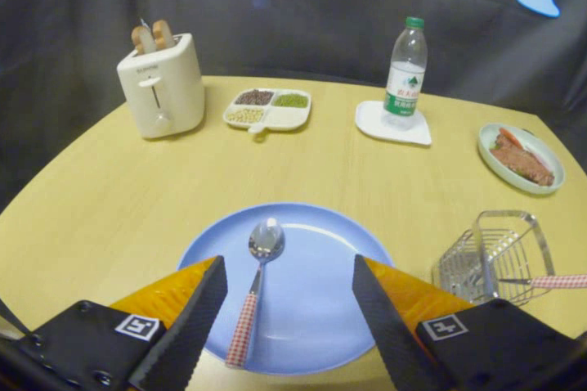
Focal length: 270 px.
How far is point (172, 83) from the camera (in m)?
0.388
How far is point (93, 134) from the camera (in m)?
0.474
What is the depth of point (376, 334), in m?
0.087
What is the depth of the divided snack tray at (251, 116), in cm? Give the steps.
Real span ≈ 16.0 cm
Edge pixels: (225, 110), (309, 110)
Span in pixels = 309 − 225 = 84 px
Distance = focal length × real span ÷ span in pixels = 270 × 16.0 ÷ 84 = 51.4 cm
